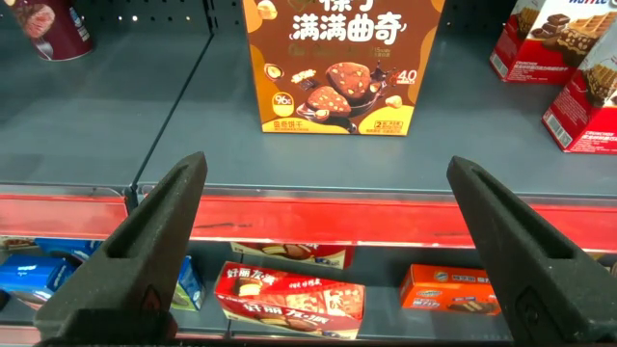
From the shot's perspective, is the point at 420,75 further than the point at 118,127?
No

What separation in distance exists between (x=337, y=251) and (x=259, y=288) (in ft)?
0.55

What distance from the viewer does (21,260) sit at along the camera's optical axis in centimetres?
54.0

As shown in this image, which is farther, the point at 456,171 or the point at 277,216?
the point at 277,216

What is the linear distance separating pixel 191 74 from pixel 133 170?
0.16 m

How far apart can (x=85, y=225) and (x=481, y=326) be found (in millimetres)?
647

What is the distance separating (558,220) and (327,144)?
7.73 inches

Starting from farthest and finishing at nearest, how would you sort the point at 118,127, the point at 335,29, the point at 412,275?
the point at 412,275, the point at 118,127, the point at 335,29

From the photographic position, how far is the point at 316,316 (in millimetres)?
509

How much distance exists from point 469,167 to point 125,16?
0.53 meters

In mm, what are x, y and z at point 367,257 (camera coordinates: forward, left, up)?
(665, -127, -179)

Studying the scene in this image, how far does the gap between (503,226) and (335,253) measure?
1.783ft

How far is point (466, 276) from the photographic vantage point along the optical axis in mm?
543

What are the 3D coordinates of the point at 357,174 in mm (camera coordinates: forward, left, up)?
(266, -42, -2)

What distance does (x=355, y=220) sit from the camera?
0.26 metres

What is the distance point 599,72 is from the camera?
24.8 centimetres

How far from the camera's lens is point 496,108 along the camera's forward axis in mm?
327

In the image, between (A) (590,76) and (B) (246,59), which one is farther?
(B) (246,59)

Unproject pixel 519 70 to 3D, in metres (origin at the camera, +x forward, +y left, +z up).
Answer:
(0.347, -0.235, 0.113)

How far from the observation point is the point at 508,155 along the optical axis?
280mm

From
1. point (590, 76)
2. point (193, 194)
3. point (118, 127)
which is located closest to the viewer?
point (193, 194)

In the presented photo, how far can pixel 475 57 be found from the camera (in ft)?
1.32

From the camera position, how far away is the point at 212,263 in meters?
0.66
